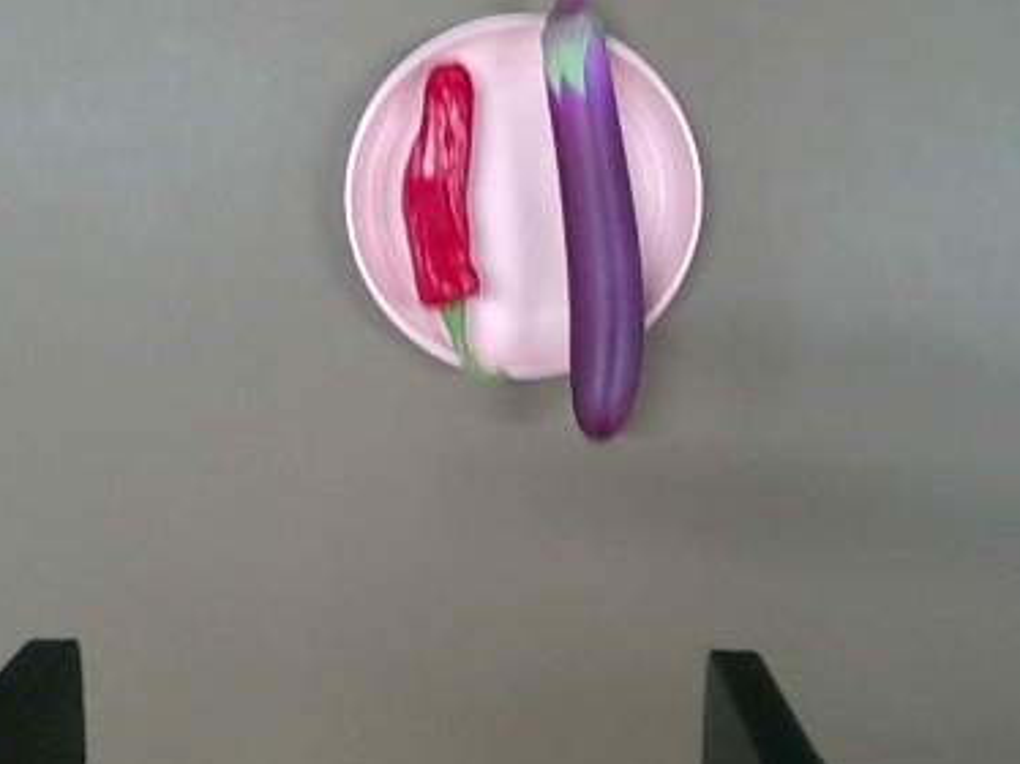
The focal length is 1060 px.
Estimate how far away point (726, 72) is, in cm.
60.8
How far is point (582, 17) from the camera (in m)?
0.548
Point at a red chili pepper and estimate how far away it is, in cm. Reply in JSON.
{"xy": [437, 175], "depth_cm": 57.9}
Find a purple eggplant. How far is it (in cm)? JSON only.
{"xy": [606, 298], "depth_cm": 54.7}
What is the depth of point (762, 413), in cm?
62.4
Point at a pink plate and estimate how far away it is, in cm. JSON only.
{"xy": [516, 312], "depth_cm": 61.3}
